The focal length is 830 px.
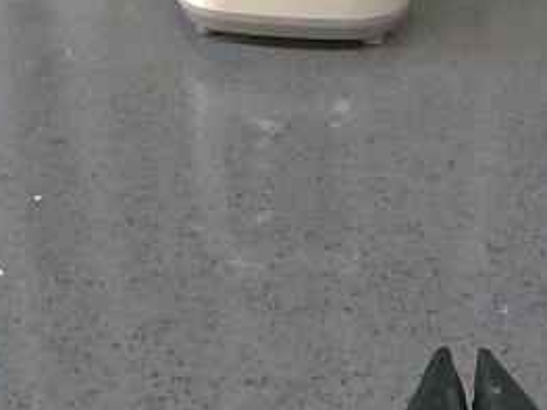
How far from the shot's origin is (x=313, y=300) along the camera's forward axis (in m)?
0.335

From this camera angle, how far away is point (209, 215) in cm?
38.6

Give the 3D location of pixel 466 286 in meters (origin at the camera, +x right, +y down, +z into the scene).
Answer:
(0.080, 0.034, 0.339)

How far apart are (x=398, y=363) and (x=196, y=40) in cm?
30.8

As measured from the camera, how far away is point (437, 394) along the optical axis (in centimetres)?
8.7

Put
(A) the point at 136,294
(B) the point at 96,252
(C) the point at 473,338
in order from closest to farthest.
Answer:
(C) the point at 473,338
(A) the point at 136,294
(B) the point at 96,252

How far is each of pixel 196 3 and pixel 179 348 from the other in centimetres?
26.8

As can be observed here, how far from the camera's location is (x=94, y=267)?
35.8 cm

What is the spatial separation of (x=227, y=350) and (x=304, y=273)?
0.053m

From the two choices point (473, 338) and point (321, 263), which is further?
point (321, 263)

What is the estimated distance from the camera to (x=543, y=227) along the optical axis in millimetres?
370

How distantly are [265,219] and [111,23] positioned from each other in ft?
0.823

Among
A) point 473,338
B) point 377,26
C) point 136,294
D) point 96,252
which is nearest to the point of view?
point 473,338

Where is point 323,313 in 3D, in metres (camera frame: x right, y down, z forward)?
(0.020, 0.043, 0.329)

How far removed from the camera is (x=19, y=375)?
307 mm

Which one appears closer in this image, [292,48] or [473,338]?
[473,338]

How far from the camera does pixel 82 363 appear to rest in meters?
0.312

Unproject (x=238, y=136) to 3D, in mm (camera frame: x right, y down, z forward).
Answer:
(-18, -36, 445)

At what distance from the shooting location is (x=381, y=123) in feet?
1.484

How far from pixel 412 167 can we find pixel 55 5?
1.031ft

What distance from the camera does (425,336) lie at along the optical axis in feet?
1.034

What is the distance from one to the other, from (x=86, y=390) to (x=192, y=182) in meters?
0.136

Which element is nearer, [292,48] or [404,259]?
[404,259]
